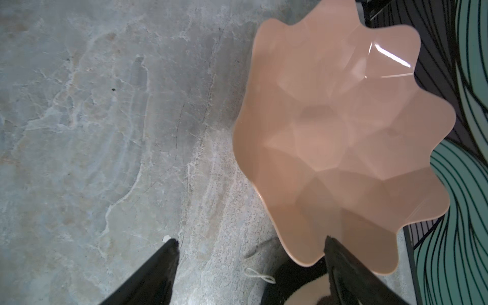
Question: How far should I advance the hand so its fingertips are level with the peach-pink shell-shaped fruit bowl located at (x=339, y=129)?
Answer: roughly 17 centimeters

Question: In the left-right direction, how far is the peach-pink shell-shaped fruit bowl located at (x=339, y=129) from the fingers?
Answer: right: 13 centimeters

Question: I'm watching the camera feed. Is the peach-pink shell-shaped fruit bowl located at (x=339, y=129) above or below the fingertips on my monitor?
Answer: above

